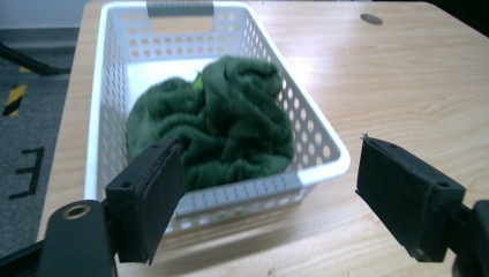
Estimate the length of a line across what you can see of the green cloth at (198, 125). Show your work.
Real span: about 14.3 cm
Edges: (127, 139), (281, 109)
Apparent span = sqrt((281 - 127)^2 + (139 - 109)^2) = 157 px
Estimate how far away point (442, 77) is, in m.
0.413
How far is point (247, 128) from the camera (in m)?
0.198
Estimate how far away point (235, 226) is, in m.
0.214
